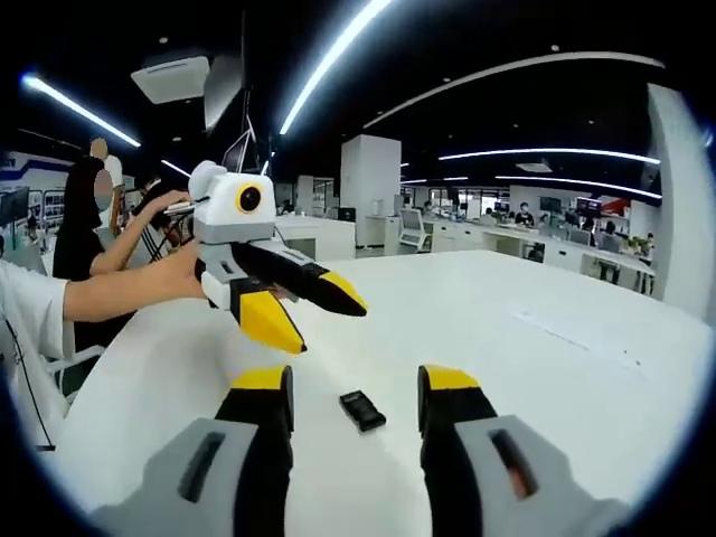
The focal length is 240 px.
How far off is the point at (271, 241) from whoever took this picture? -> 21.8 centimetres
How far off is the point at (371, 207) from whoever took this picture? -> 468.4 centimetres
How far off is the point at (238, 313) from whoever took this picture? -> 13.1 centimetres
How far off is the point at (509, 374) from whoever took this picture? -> 19.7 centimetres
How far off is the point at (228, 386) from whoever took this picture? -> 17.8 centimetres
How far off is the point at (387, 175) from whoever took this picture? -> 472.0 centimetres
